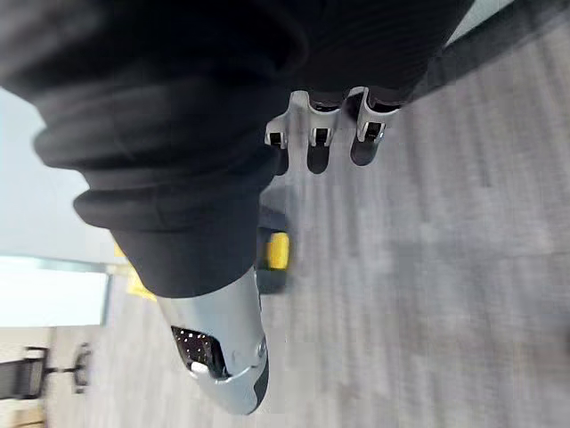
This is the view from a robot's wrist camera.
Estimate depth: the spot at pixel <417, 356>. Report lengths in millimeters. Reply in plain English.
Relative to the camera, the spot at pixel <417, 356> sits at a depth of 581 mm.
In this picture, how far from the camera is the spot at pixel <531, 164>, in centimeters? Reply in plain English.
The range from the camera to the spot at pixel <531, 164> is 51.1 cm.
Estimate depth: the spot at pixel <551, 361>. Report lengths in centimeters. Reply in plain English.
The spot at pixel <551, 361> sits 43.6 cm from the camera.
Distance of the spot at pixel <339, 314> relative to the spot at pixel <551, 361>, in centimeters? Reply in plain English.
The Euclidean distance from the spot at pixel <551, 361> to the spot at pixel <339, 314> measures 41.9 cm.
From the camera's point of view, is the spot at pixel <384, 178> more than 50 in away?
nope
